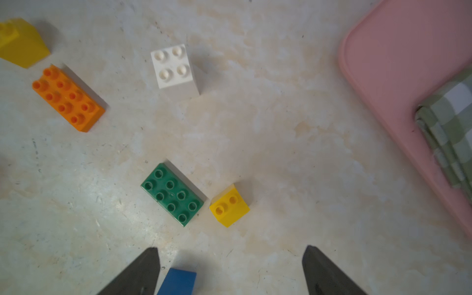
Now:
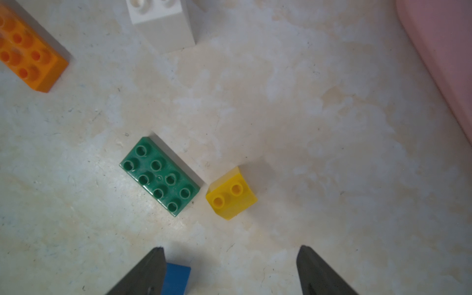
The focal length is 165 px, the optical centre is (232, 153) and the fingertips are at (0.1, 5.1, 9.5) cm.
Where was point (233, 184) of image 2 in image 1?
[230, 196]
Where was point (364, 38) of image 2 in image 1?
[321, 87]
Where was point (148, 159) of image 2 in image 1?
[163, 180]
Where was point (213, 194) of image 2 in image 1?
[214, 205]
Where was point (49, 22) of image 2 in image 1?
[93, 83]
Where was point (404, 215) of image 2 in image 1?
[370, 219]
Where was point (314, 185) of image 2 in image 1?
[294, 196]
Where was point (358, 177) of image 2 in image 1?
[328, 188]
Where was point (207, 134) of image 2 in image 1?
[209, 159]
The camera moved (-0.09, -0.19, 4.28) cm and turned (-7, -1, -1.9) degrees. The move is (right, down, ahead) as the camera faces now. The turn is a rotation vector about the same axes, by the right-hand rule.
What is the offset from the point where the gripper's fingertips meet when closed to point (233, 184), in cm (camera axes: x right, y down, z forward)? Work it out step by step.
Same point in image 1: (230, 196)
Lens distortion: small
Without the rotation = (230, 196) rotated by (7, 1, 1.9) degrees = (232, 175)
Parallax in y = 175 - 184 = -9 px, too small to triangulate
Depth by eye ~ 12.4 cm
Right of the camera ~ 0.0 cm
Down from the camera ~ 2.1 cm
From the fingertips = (right, down, depth) - fingertips = (0.0, 2.1, 12.4) - (0.1, 5.1, 9.5) = (-0.1, -3.0, 2.9) cm
Between the fingers? no
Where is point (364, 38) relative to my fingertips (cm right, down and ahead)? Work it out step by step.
Same point in image 1: (321, 87)
Lens distortion: small
Without the rotation = (321, 87) rotated by (7, 1, 1.9) degrees = (333, 65)
Parallax in x = 333 - 364 = -31 px
Pixels from centre = 333 - 232 = 101 px
Depth = (focal length * move right - pixels from centre * move ahead) / parallax = (165 * (-0.09) - 101 * 4.28) / (-31) = (-14.85 - 432.28) / (-31) = -447.13 / (-31) = 14.4 cm
Right of the camera ~ 11.5 cm
Down from the camera ~ -9.4 cm
From the fingertips = (right, down, depth) - fingertips = (11.5, -9.4, 14.4) - (0.1, 5.1, 9.5) = (11.4, -14.5, 4.9) cm
Between the fingers? no
